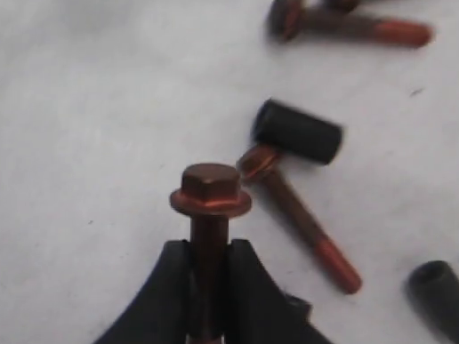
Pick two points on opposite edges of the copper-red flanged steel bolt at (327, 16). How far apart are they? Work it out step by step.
Physical size ≈ 6.5 cm
Edge pixels: (270, 13), (411, 21)
Size in the image = √((411 - 270)² + (21 - 13)²) = 141 px
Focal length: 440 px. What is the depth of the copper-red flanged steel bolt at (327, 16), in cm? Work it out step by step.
Depth = focal length × physical size / size in the image = 440 × 6.5 / 141 = 20.3 cm
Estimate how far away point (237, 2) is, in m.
0.197
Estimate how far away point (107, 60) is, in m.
0.187
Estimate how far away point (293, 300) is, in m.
0.188
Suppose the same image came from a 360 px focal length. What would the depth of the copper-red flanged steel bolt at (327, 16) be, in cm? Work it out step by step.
Depth = focal length × physical size / size in the image = 360 × 6.5 / 141 = 16.6 cm
